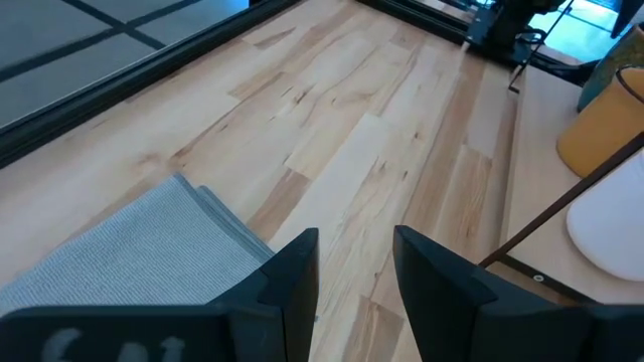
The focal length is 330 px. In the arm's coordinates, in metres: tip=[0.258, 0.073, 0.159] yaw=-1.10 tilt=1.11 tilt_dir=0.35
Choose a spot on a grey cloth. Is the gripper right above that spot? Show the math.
Grey cloth: at (157, 256)
Spot straight below the gripper: below the picture
Gap right in the picture ≈ -0.104 m
Gap up in the picture ≈ 0.063 m
Picture right, in the arm's axes = (cos(yaw), sin(yaw)) = (cos(-1.10), sin(-1.10)) = (0.454, -0.891)
Picture up, in the arm's axes = (-sin(yaw), cos(yaw)) = (0.891, 0.454)
Move = gap right × picture right + gap up × picture up = -0.104 × (0.454, -0.891) + 0.063 × (0.891, 0.454) = (0.009, 0.121) m
Goal = tip + move = (0.258, 0.073) + (0.009, 0.121) = (0.267, 0.194) m
Distance to move = √(0.009² + 0.121²) = 0.121 m
Lined up (within 0.02 m)? 0.121 ≥ 0.02, so no
